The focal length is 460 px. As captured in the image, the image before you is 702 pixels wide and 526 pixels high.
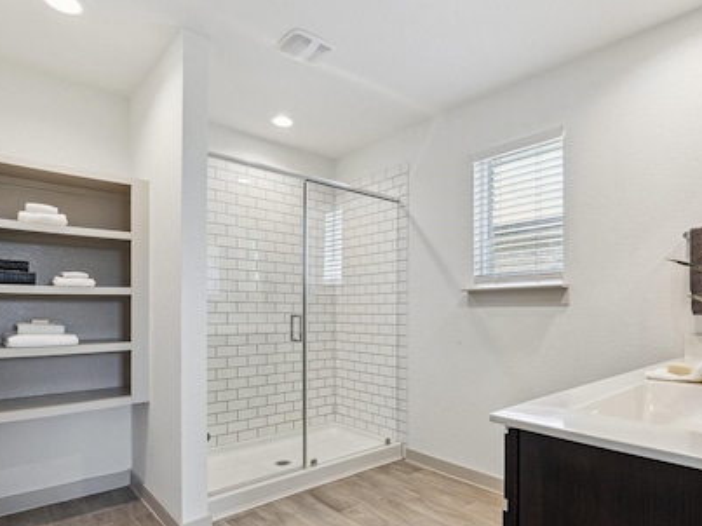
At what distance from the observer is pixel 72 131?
301 centimetres

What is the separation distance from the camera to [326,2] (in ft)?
7.28

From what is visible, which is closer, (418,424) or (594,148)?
(594,148)

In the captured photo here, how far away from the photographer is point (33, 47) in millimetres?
2691

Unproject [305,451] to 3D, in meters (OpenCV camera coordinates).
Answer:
(-0.30, 1.29, 3.02)

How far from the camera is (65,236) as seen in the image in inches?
108

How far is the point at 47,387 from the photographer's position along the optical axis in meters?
2.77

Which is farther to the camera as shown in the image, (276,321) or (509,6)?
(276,321)

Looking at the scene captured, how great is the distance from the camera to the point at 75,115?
3037 mm

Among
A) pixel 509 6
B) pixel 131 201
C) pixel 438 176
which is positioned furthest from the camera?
pixel 438 176

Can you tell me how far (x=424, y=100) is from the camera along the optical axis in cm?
317

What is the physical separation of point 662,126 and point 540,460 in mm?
1959

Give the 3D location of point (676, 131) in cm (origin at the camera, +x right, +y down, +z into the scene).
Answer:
(155, -62, 213)

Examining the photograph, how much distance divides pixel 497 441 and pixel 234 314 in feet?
6.64

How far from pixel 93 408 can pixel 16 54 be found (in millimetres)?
2013

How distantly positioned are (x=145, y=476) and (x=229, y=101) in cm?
248

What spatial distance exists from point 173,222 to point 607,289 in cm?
228

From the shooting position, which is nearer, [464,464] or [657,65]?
[657,65]

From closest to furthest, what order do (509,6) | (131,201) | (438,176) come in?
(509,6) → (131,201) → (438,176)

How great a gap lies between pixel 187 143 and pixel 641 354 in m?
2.50

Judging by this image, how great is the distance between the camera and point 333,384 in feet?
12.2

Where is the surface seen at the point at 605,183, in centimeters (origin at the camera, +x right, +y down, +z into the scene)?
(134, -41, 236)

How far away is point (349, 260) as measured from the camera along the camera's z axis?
3.70 m
